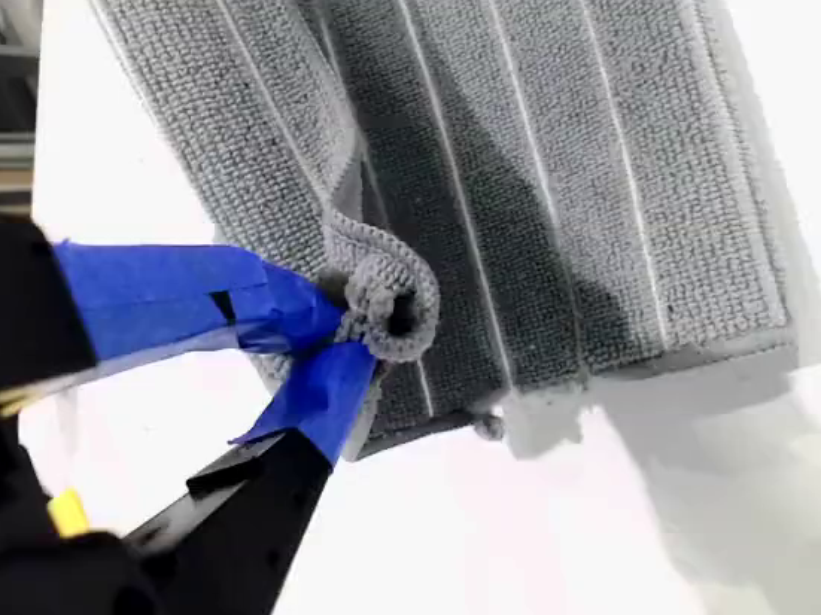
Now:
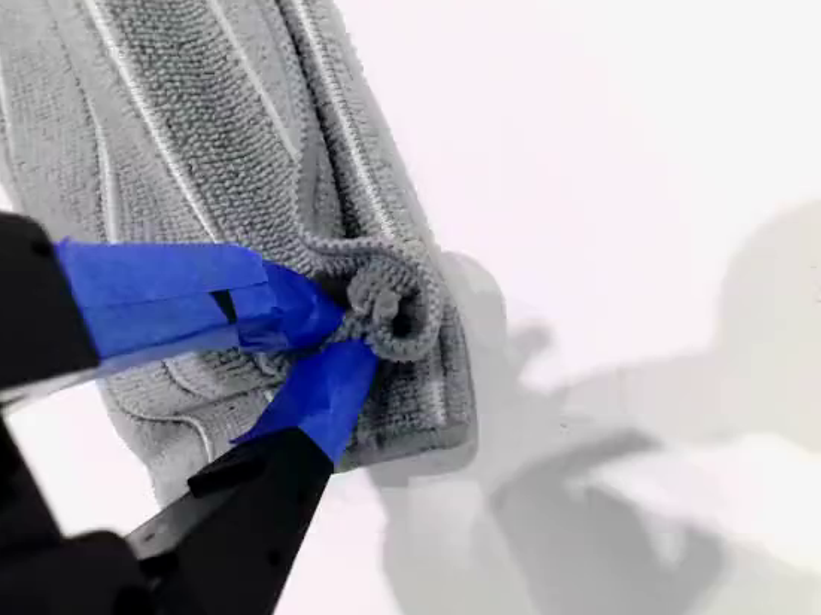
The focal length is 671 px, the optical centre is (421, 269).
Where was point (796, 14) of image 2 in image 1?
out of view
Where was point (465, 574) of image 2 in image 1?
[749, 567]
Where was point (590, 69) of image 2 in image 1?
out of view
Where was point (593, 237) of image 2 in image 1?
out of view
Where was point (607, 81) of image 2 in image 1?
out of view
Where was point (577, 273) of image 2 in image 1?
out of view
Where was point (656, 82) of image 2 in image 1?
out of view
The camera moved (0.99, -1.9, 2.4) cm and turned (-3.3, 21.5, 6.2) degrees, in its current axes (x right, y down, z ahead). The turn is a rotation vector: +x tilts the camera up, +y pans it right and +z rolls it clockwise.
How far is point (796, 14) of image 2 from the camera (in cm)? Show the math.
Same point in image 1: out of view, so can't triangulate
Estimated depth: about 11.9 cm
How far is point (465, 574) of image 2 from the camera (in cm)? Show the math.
Same point in image 1: (749, 567)
Lens distortion: small
Without the rotation = (749, 567) rotated by (3.3, -21.5, -6.2) degrees = (495, 474)
Parallax in y = 474 - 574 = -100 px
Pixels from centre = 474 - 269 = 205 px
Depth = (focal length * move down - pixels from centre * move ahead) / parallax = (671 * (-1.9) - 205 * 2.4) / (-100) = (-1274.9 - 492) / (-100) = -1766.9 / (-100) = 17.7 cm
